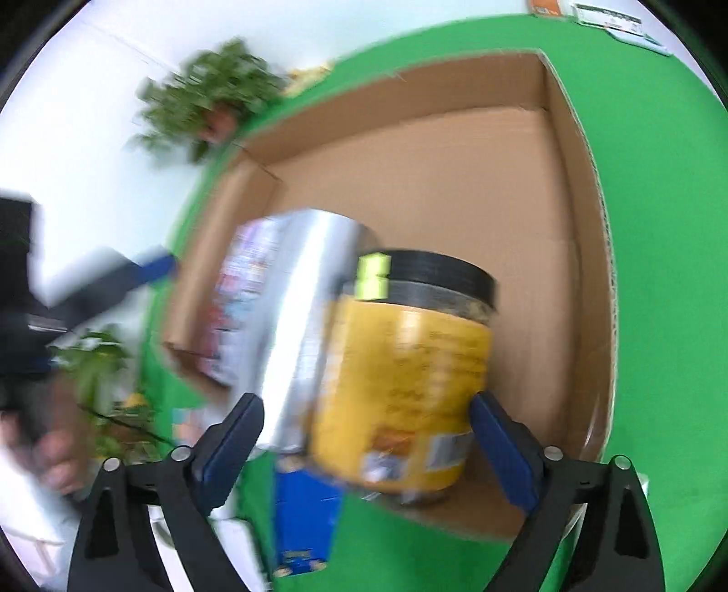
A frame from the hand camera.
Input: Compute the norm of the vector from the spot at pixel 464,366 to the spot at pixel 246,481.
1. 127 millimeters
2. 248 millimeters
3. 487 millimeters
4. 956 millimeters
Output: 2
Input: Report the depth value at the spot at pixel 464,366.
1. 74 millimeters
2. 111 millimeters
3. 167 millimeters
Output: 2
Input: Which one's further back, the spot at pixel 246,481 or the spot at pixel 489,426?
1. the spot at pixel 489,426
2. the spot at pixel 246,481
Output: 2
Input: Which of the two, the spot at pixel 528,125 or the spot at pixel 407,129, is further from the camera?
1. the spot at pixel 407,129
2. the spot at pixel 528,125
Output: 1
